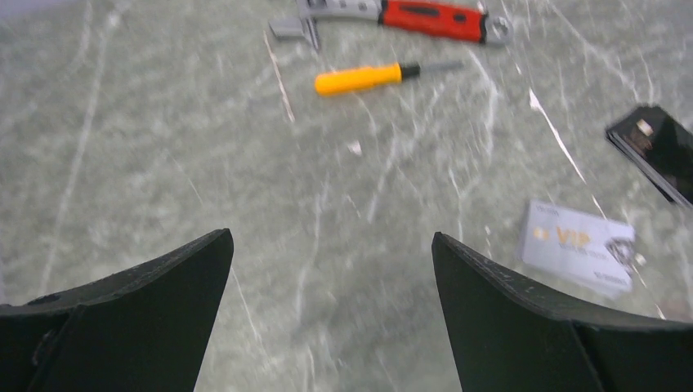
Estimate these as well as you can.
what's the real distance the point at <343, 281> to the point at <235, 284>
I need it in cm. 9.0 centimeters
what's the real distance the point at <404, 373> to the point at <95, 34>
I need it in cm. 44.4 centimeters
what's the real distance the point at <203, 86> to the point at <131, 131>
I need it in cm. 8.0 centimeters
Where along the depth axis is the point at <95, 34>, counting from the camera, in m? 0.364 meters
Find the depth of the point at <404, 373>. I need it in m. 0.273 meters
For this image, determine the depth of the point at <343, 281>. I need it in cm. 29.3 centimeters
